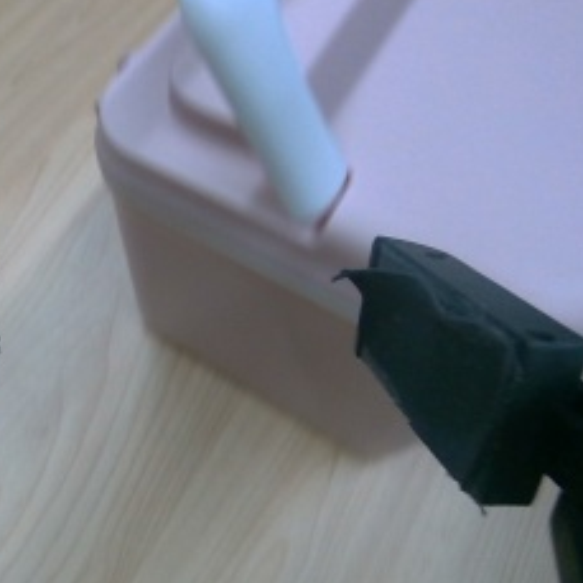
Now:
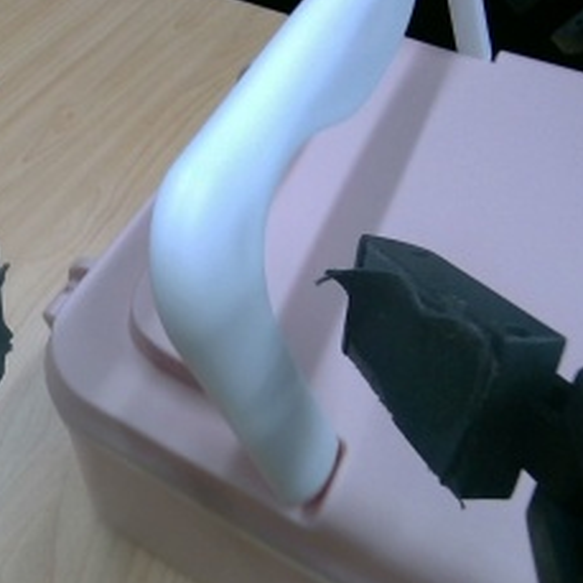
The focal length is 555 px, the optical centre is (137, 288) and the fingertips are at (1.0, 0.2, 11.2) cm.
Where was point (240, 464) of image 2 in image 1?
[261, 196]
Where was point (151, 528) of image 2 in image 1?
[191, 315]
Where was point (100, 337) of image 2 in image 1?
[143, 107]
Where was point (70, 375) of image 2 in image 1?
[116, 135]
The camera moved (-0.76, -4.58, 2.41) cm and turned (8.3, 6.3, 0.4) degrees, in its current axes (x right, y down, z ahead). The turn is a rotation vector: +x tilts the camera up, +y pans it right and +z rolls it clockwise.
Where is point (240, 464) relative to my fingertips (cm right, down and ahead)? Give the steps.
Same point in image 1: (261, 196)
Lens distortion: small
Without the rotation = (261, 196) rotated by (-8.3, -6.3, -0.4) degrees = (197, 278)
Disparity in y = 278 − 464 = -186 px
Pixels from centre = 278 − 288 = -10 px
Depth = (focal length × move down − pixels from centre × move ahead) / disparity = (555 × (-4.58) − (-10) × 2.41) / (-186) = (-2541.9 − (-24.1)) / (-186) = -2517.8 / (-186) = 13.5 cm
Right of the camera = (x − centre x) × depth / focal length = (240 − 137) × 13.5 / 555 = 2.5 cm
Down from the camera = (y − centre y) × depth / focal length = (464 − 288) × 13.5 / 555 = 4.3 cm
Offset = (right, down, depth) − fingertips = (2.5, 4.3, 13.5) − (1.0, 0.2, 11.2) = (1.5, 4.1, 2.3) cm
Between the fingers? no
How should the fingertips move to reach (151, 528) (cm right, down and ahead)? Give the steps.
Same point in image 1: (191, 315)
Lens distortion: small
Without the rotation = (191, 315) rotated by (-8.3, -6.3, -0.4) degrees = (131, 396)
Disparity in y = 396 − 528 = -132 px
Pixels from centre = 396 − 288 = 108 px
Depth = (focal length × move down − pixels from centre × move ahead) / disparity = (555 × (-4.58) − 108 × 2.41) / (-132) = (-2541.9 − 260.28) / (-132) = -2802.18 / (-132) = 21.2 cm
Right of the camera = (x − centre x) × depth / focal length = (151 − 137) × 21.2 / 555 = 0.5 cm
Down from the camera = (y − centre y) × depth / focal length = (528 − 288) × 21.2 / 555 = 9.2 cm
Offset = (right, down, depth) − fingertips = (0.5, 9.2, 21.2) − (1.0, 0.2, 11.2) = (-0.5, 9.0, 10.0) cm
Between the fingers? no
